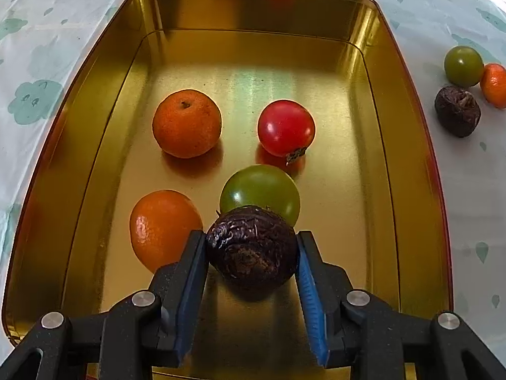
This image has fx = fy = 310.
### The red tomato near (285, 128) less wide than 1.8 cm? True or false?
false

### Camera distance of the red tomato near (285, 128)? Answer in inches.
Roughly 6.2 in from the viewpoint.

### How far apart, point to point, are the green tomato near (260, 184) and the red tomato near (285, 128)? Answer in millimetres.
Looks like 38 mm.

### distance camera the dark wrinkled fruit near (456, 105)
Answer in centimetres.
Looks like 17.9 cm.

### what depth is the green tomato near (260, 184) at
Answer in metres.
Looks like 0.135 m.

